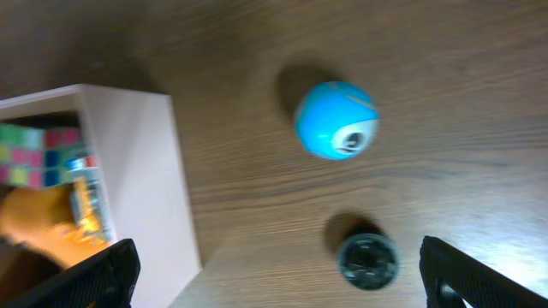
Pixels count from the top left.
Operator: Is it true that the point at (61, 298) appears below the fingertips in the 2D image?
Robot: Yes.
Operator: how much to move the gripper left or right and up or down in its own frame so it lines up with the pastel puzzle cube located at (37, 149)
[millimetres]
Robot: Left: 214 mm / down: 30 mm.
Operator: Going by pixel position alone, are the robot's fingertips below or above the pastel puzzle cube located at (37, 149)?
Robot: Below.
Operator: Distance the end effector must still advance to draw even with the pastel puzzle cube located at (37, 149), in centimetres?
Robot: 16 cm.
